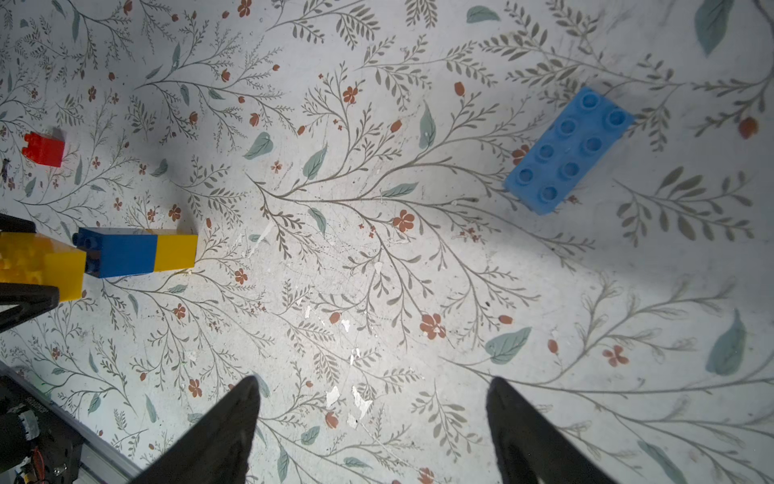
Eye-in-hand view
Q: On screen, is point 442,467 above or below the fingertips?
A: Below.
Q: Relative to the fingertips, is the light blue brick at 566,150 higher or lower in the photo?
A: Higher.
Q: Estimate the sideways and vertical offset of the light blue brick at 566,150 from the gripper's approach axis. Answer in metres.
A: 0.111m right, 0.059m up.
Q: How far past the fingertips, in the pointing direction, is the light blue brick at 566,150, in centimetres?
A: 10.1cm.
